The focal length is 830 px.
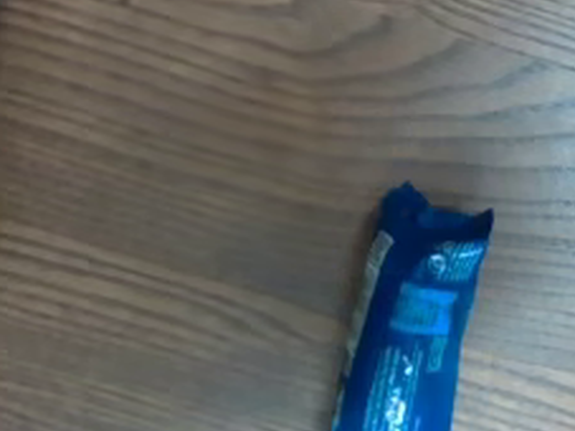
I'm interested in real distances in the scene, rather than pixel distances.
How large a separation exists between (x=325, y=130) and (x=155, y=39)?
0.07 metres

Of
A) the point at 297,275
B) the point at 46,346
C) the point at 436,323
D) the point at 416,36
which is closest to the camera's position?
the point at 436,323

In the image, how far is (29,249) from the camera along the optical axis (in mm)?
367

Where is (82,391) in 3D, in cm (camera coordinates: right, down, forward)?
(-8.2, 7.3, 37.1)

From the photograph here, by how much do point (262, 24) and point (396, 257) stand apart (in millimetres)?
108

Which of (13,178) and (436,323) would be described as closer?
(436,323)

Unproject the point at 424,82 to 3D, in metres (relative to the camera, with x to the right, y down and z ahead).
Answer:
(0.054, -0.053, 0.326)

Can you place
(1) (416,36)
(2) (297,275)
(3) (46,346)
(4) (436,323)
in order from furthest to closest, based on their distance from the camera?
(3) (46,346)
(2) (297,275)
(1) (416,36)
(4) (436,323)

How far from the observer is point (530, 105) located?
318 millimetres

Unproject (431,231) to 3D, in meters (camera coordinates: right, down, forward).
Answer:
(0.052, 0.006, 0.298)

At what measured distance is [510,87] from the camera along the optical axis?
319 mm

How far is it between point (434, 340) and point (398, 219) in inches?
1.90

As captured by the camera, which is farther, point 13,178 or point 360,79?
point 13,178

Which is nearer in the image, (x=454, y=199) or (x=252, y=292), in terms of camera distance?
(x=454, y=199)

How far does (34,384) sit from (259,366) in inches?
3.68

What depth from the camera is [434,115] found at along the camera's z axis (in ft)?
1.07

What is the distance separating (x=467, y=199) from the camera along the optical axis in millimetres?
328

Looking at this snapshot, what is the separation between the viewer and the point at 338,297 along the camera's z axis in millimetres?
343

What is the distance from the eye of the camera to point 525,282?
327mm

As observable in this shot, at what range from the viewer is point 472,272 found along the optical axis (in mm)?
290

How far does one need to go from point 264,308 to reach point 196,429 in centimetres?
6.1

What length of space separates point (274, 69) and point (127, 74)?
0.06 meters

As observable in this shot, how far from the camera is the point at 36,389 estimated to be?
0.38 m
